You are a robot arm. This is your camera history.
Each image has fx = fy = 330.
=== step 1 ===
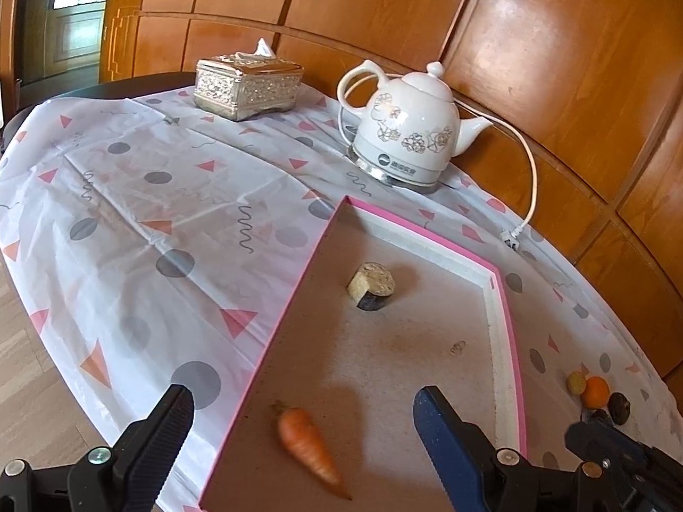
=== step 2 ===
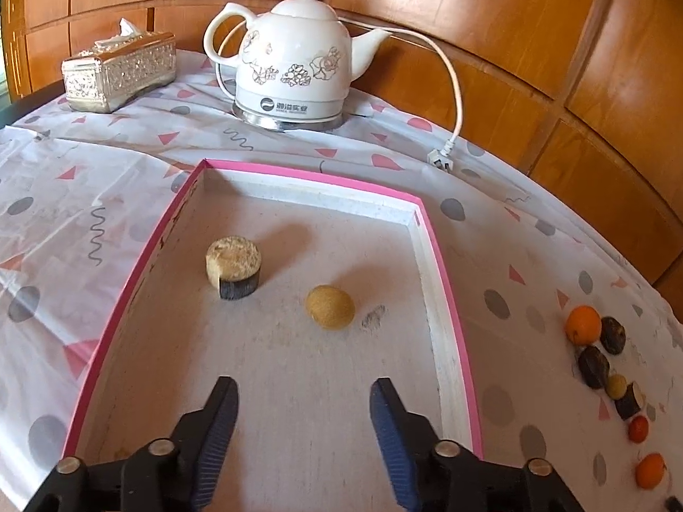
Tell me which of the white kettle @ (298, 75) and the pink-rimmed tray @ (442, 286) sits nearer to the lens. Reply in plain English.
the pink-rimmed tray
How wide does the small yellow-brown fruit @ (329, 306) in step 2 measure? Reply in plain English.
It's about 2.5 centimeters across.
